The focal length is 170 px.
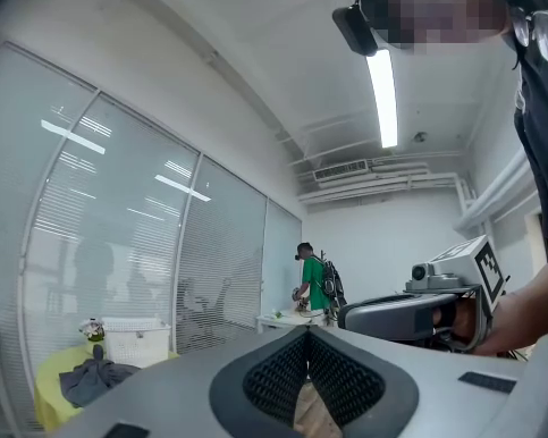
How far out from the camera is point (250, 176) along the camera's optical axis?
221.0 cm

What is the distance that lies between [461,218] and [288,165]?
2.87 m

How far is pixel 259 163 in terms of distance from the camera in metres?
2.40

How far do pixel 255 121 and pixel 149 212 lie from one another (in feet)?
6.46

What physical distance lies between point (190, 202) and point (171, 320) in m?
0.99

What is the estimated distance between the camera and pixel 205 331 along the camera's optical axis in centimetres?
133.9

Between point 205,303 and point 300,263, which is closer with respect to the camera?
point 205,303

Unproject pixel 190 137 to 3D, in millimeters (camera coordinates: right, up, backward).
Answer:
(-827, 792, -1589)

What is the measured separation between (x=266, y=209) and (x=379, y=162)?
1.96 metres

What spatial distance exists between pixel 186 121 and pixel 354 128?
219.6 cm

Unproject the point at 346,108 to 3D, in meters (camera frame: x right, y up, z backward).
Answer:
(0.906, 1.523, -1.998)

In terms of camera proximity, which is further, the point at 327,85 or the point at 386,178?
the point at 386,178

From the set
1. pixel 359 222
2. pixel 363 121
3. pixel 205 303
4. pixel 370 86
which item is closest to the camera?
pixel 205 303

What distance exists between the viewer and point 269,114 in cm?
248.8

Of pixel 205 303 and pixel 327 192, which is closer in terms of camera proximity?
pixel 205 303

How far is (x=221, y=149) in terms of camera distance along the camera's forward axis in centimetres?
189.8

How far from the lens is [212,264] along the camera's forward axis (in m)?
1.57

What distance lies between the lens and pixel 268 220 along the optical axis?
2365mm

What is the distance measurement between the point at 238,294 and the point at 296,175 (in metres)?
2.38

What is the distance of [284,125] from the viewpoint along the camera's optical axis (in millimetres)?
2421

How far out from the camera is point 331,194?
2892 mm

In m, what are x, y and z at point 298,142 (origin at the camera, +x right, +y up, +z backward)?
(0.372, 1.249, -2.681)

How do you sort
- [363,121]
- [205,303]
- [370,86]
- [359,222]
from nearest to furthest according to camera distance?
1. [205,303]
2. [370,86]
3. [363,121]
4. [359,222]
